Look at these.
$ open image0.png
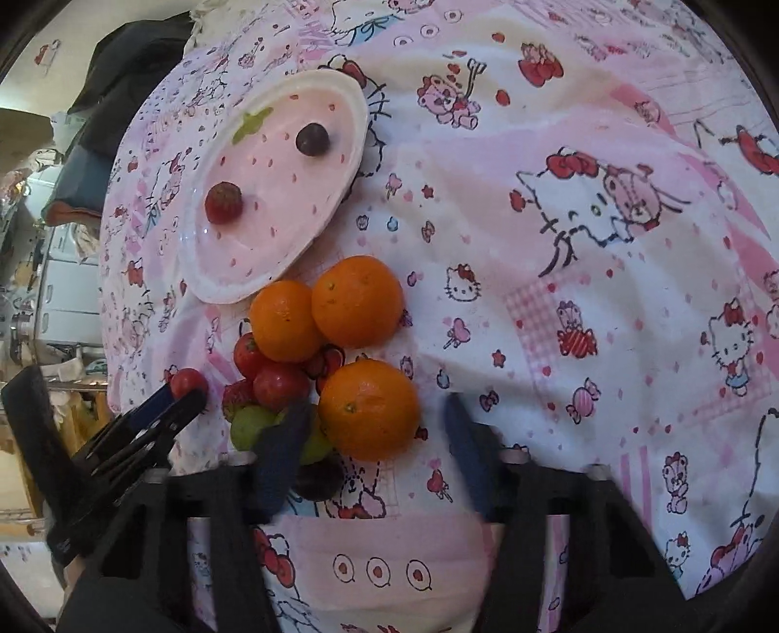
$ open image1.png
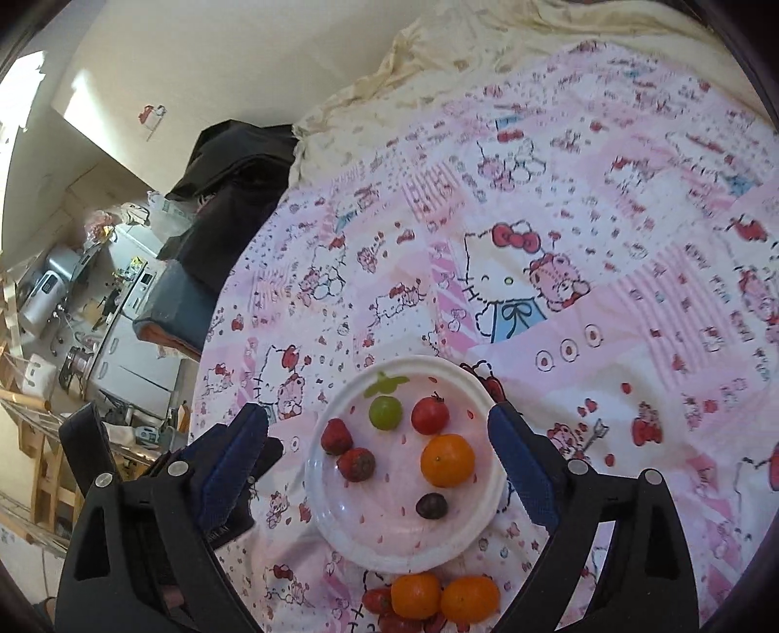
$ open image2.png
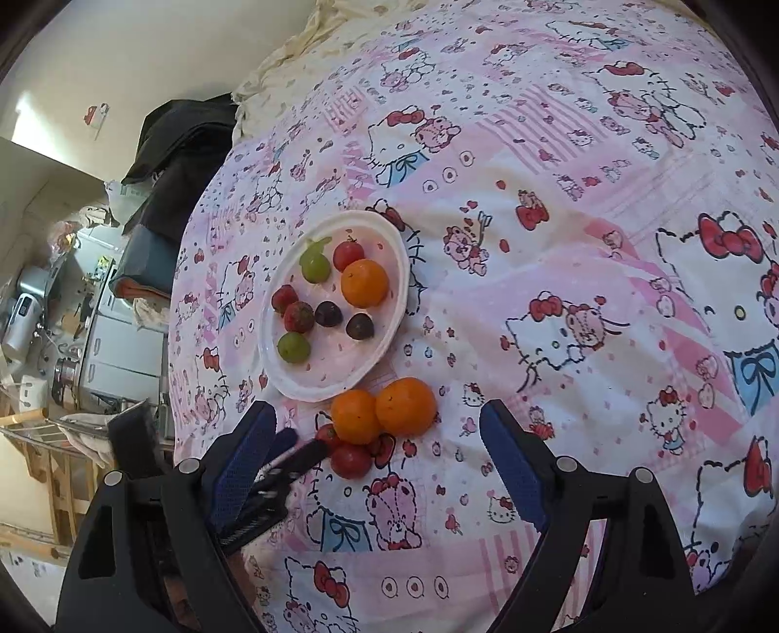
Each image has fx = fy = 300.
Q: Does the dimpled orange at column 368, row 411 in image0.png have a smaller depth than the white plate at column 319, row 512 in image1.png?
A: Yes
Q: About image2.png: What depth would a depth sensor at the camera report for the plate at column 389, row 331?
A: 238 mm
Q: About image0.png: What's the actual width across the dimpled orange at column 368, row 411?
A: 41 mm
